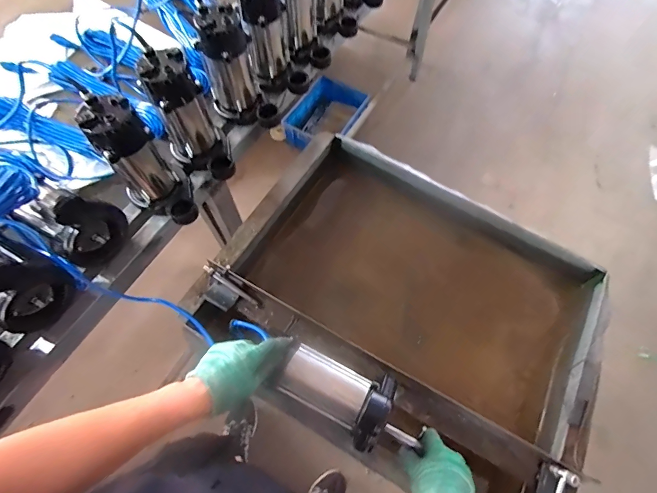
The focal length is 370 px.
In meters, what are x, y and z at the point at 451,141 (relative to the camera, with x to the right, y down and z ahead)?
(0.728, -0.618, 2.164)

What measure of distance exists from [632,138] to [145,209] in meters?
2.50

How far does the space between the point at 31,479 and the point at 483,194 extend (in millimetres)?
1760

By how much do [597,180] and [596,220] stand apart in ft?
0.92

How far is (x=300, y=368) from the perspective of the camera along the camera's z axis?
601mm

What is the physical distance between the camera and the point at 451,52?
223.2cm

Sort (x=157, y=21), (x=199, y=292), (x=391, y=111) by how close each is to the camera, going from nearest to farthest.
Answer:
(x=199, y=292) < (x=157, y=21) < (x=391, y=111)

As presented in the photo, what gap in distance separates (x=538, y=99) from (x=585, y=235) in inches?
37.29

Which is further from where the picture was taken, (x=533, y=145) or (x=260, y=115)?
(x=533, y=145)

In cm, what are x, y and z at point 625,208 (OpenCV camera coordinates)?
(160.9, -20.4, 193.3)

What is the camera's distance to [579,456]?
2.048 ft

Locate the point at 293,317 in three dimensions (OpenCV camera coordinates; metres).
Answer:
(-0.068, 0.138, 0.731)

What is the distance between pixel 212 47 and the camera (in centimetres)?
74.8

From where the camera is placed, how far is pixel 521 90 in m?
2.24

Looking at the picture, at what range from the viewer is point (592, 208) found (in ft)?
6.42

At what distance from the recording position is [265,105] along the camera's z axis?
92.1cm

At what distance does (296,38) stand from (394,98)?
1319mm

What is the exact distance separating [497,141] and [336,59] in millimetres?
1107

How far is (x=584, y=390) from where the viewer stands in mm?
678

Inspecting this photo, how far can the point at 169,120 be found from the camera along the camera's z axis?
816 mm

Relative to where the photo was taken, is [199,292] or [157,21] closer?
[199,292]

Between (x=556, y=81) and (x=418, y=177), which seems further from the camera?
(x=556, y=81)

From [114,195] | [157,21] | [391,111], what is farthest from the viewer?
[391,111]
